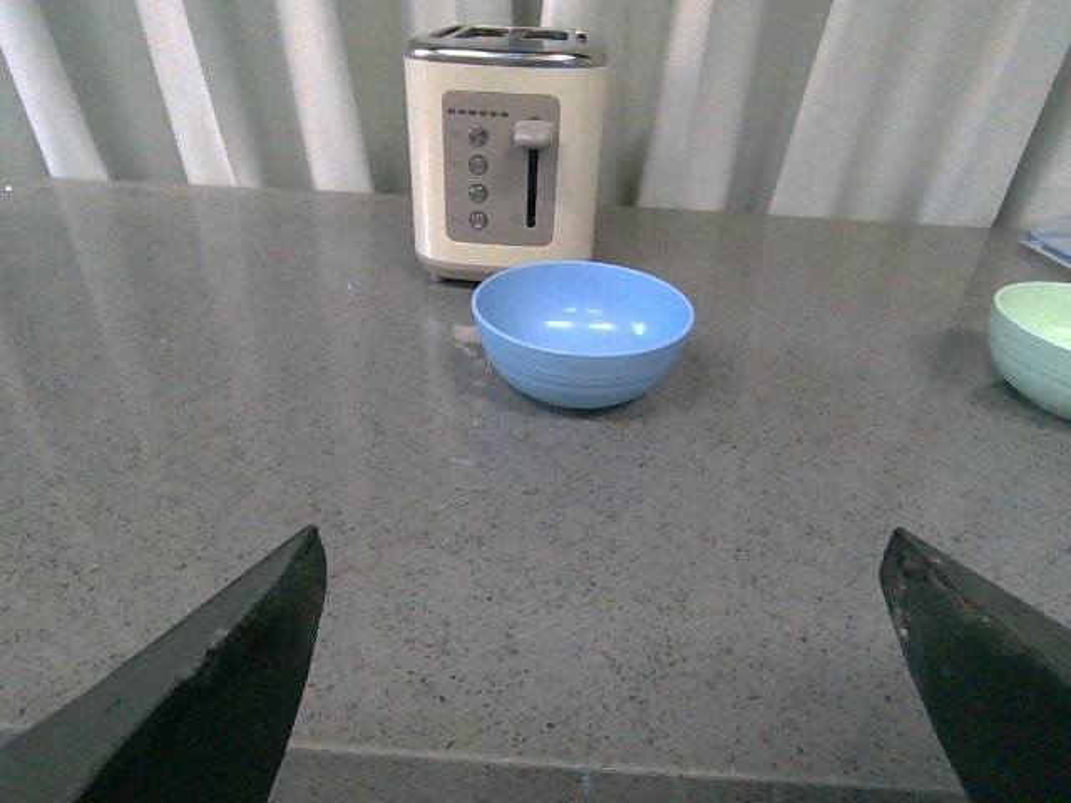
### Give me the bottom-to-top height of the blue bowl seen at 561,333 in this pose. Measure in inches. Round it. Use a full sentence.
In this pose, the height of the blue bowl seen at 561,333 is 2 inches.

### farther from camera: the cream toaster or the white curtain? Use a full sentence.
Of the cream toaster and the white curtain, the more distant from the viewpoint is the white curtain.

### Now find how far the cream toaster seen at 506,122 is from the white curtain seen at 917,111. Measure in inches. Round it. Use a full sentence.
The vector from the white curtain seen at 917,111 to the cream toaster seen at 506,122 has a length of 20 inches.

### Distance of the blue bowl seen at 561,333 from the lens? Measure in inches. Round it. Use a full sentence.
The range from the camera to the blue bowl seen at 561,333 is 18 inches.

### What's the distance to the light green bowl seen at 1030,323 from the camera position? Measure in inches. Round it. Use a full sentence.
Measured from the camera, the light green bowl seen at 1030,323 is 18 inches away.

